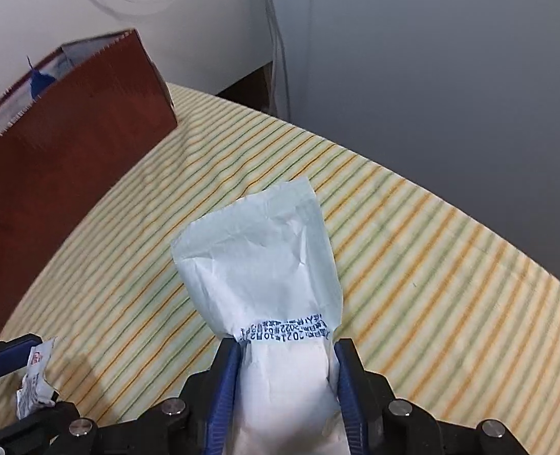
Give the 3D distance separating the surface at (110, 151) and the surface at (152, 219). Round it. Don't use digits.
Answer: seven centimetres
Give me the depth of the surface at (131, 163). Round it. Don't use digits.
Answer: twenty-three centimetres
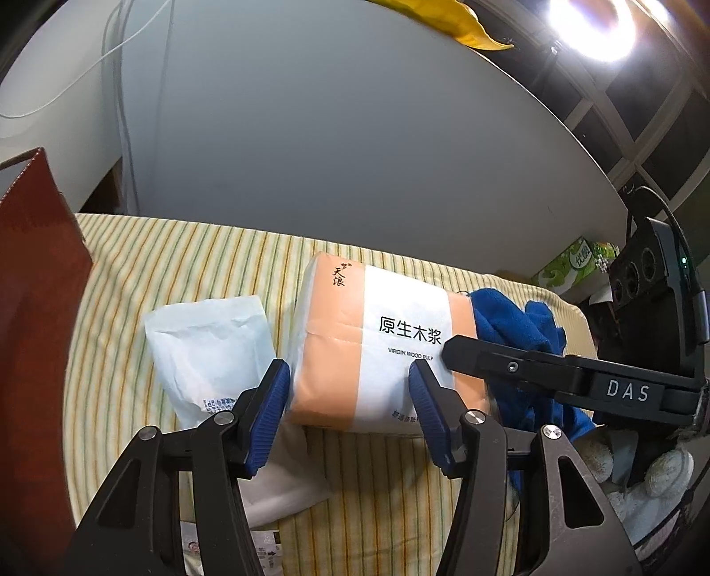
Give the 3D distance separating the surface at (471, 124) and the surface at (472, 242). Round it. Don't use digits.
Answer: thirty-two centimetres
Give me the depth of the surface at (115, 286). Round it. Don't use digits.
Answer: thirteen centimetres
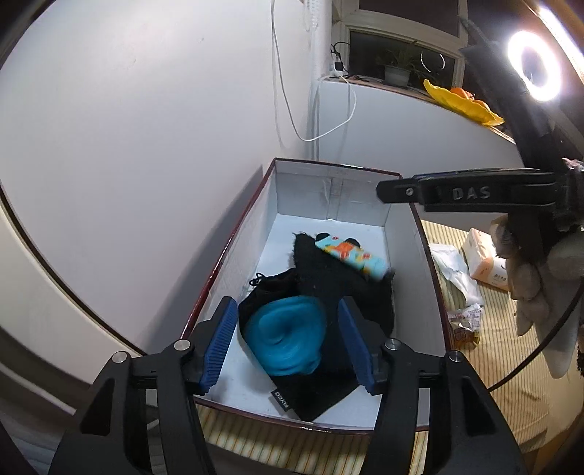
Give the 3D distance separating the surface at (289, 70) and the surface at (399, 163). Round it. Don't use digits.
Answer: forty-one centimetres
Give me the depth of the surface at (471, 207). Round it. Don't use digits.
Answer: eight centimetres
